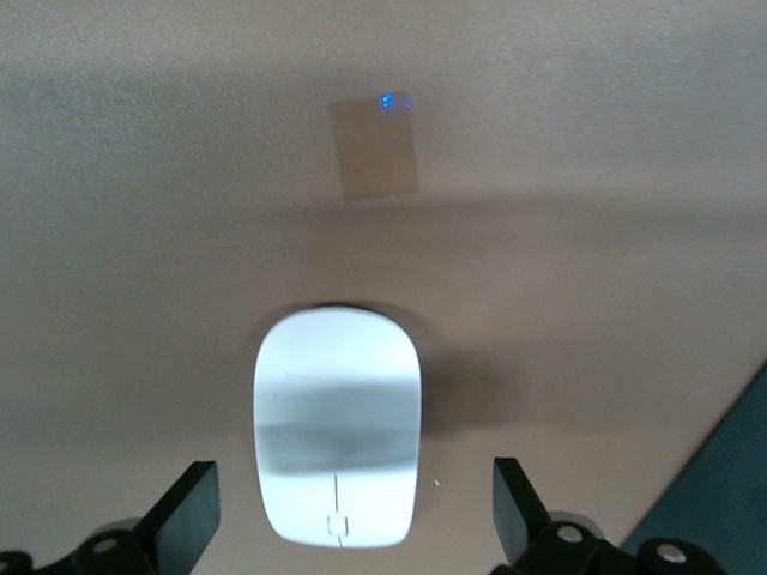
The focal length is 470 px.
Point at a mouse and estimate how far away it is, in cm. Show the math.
Position in the image: (337, 377)
Edges: (254, 427), (420, 427)
Size in the image = 420 - 254 = 166 px
Real size: about 6.1 cm
Distance from the camera = focal length * real size / size in the image = 470 * 6.1 / 166 = 17.3 cm
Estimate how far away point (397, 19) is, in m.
0.133
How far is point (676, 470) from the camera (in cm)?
19.5
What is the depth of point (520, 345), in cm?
17.4
